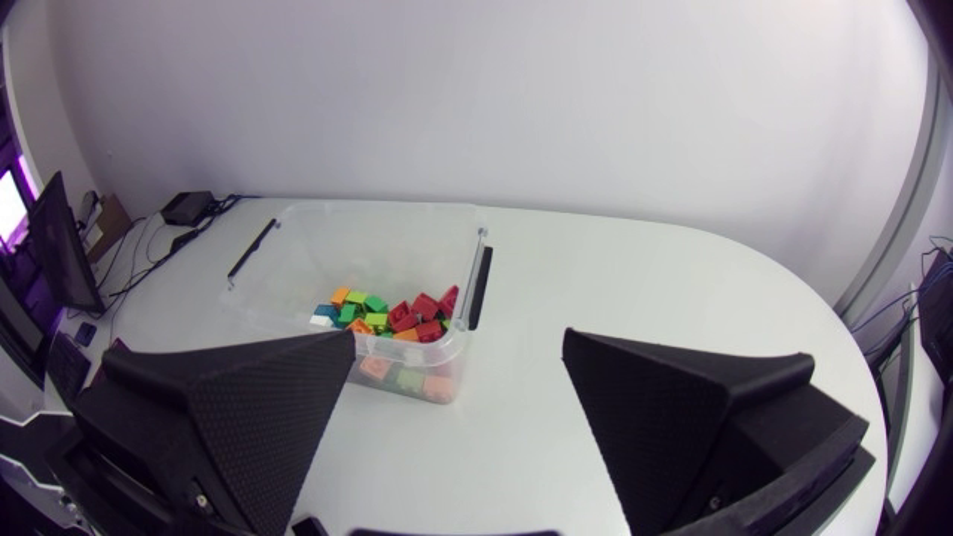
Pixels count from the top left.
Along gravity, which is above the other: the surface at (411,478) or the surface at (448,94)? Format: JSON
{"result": "surface at (448,94)"}

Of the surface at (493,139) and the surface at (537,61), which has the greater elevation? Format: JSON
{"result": "surface at (537,61)"}

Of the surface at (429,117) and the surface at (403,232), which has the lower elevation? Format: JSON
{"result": "surface at (403,232)"}

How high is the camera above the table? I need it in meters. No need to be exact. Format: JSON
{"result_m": 0.39}

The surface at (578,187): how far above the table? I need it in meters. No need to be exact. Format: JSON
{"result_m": 0.05}

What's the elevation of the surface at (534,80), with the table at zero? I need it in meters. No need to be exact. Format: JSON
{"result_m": 0.25}

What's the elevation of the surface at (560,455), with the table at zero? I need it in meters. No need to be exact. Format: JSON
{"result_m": 0.00}

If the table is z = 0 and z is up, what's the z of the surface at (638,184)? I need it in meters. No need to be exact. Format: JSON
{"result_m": 0.07}

